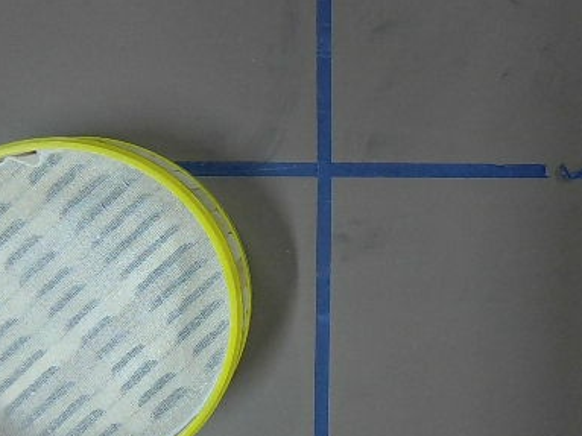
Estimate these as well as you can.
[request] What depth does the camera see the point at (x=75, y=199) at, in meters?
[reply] 0.471
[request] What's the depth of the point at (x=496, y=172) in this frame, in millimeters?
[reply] 477
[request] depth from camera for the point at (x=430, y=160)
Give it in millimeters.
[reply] 480
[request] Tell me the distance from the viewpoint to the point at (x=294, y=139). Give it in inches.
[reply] 19.1
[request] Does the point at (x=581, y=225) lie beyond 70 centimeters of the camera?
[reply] No
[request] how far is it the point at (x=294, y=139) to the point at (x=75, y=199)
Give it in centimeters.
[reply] 14.8
